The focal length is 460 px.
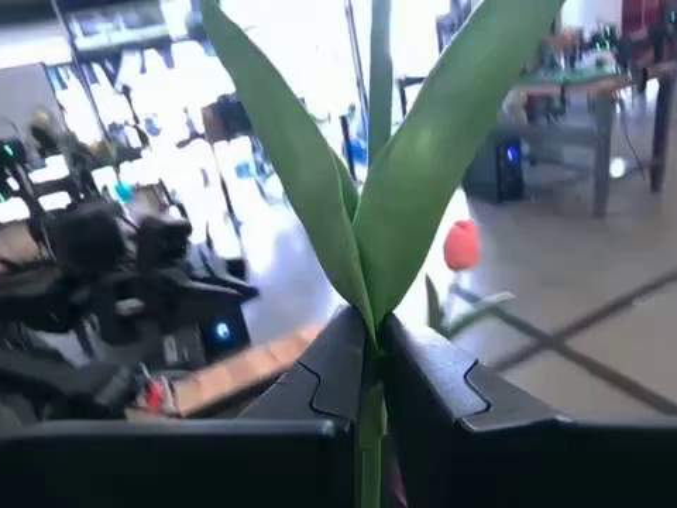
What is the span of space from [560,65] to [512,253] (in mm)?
1482

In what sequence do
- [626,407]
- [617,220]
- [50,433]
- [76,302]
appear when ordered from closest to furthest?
[50,433]
[76,302]
[626,407]
[617,220]

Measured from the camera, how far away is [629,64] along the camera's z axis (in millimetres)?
2836

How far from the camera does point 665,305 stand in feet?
6.67

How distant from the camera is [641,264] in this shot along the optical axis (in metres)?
2.35

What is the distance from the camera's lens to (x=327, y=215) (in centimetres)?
10.1

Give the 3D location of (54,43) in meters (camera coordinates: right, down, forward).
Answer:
(-2.486, -1.843, 3.941)

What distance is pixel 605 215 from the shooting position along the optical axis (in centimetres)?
290.9

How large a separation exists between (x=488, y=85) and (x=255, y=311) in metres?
2.64

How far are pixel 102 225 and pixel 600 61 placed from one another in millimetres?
3385

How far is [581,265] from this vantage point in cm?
244.9

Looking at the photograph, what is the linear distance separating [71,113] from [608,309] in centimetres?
425.1

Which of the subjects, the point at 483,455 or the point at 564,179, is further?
the point at 564,179

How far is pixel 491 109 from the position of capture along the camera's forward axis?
0.10 meters

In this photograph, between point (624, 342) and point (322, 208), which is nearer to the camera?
point (322, 208)

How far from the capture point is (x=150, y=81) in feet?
13.25

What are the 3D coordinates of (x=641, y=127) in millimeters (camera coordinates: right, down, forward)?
(2053, -856, 3094)
